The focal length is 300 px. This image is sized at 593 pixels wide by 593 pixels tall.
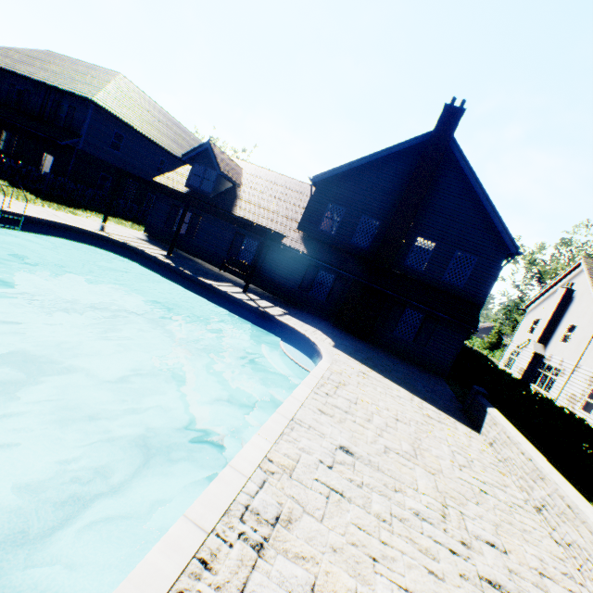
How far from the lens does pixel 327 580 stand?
2771mm

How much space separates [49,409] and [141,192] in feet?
85.7

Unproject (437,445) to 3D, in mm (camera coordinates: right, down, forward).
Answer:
(3217, 3386, 6750)

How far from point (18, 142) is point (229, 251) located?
20.5 meters

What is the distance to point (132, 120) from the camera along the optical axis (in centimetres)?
2450

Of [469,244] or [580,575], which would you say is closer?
[580,575]

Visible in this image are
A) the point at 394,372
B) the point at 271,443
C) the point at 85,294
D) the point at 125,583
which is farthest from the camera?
the point at 85,294

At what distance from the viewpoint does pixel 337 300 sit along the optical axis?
16391 millimetres

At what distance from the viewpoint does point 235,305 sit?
1262 centimetres

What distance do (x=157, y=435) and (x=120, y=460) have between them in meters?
1.06

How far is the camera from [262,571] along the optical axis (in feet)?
8.57

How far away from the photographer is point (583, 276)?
73.3 feet

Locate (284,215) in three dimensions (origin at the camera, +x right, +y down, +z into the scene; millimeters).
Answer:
(-722, -5054, 18484)

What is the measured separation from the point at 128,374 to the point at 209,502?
708 cm

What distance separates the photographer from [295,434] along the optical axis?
4824 millimetres

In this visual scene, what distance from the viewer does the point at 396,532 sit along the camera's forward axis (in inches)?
146

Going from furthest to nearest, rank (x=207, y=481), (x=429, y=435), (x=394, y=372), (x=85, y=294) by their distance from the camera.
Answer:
(x=85, y=294), (x=394, y=372), (x=429, y=435), (x=207, y=481)

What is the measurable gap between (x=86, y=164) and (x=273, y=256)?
1712cm

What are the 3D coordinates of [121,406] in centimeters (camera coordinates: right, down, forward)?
(-438, 275, 743)

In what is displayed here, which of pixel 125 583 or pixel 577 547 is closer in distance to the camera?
pixel 125 583

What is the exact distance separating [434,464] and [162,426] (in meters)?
6.20

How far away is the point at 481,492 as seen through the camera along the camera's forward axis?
5.52 m

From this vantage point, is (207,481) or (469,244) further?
(469,244)
